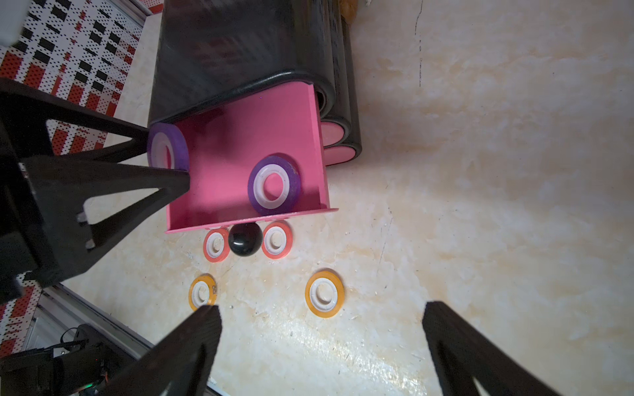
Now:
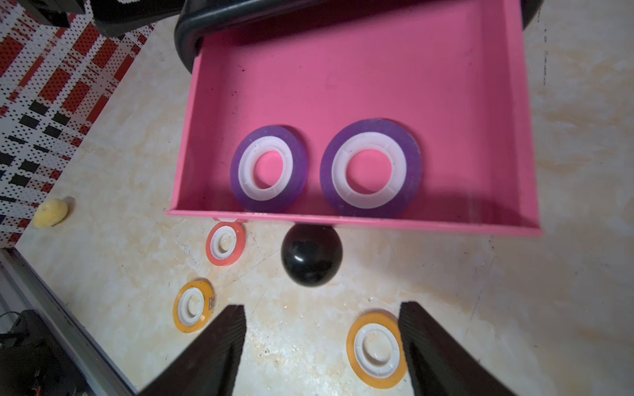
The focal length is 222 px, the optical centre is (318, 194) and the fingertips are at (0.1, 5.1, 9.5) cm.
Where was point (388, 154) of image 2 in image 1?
[281, 175]
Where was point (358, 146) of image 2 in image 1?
[266, 173]
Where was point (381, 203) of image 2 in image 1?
[279, 204]
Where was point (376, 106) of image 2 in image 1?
[272, 146]
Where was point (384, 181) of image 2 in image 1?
[281, 191]
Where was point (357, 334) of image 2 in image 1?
[311, 287]
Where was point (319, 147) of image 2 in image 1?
[248, 177]
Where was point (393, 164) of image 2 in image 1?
[283, 180]
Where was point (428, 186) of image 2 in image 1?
[304, 189]
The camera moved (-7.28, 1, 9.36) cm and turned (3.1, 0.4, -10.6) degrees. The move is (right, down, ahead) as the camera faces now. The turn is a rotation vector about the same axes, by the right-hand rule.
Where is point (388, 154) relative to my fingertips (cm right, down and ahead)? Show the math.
In image 1: (281, 175)
Lens distortion: small
With the camera's turn undone = (281, 175) rotated by (-3.1, -0.4, 10.6) degrees = (283, 180)
Disparity in x = 283 - 388 = -105 px
Pixels from centre = 283 - 318 = -35 px
Depth = (focal length · move right - pixels from centre · move ahead) / disparity = (222 · (-7.28) - (-35) · 9.36) / (-105) = (-1616.16 - (-327.6)) / (-105) = -1288.56 / (-105) = 12.3 cm
Right of the camera = (x - centre x) · depth / focal length = (388 - 318) · 12.3 / 222 = 3.9 cm
Down from the camera = (y - centre y) · depth / focal length = (154 - 194) · 12.3 / 222 = -2.2 cm
From the fingertips = (right, down, depth) - fingertips = (3.9, -2.2, 12.3) - (0.1, 5.1, 9.5) = (3.8, -7.3, 2.8) cm
Between the fingers? no
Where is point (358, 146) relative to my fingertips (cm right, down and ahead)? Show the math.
In image 1: (266, 173)
Lens distortion: small
With the camera's turn undone = (266, 173) rotated by (-3.1, -0.4, 10.6) degrees = (268, 176)
Disparity in x = 268 - 358 = -90 px
Pixels from centre = 268 - 318 = -50 px
Depth = (focal length · move right - pixels from centre · move ahead) / disparity = (222 · (-7.28) - (-50) · 9.36) / (-90) = (-1616.16 - (-468)) / (-90) = -1148.16 / (-90) = 12.8 cm
Right of the camera ≈ 2.3 cm
Down from the camera ≈ -2.6 cm
From the fingertips = (right, down, depth) - fingertips = (2.3, -2.6, 12.8) - (0.1, 5.1, 9.5) = (2.2, -7.7, 3.3) cm
Between the fingers? no
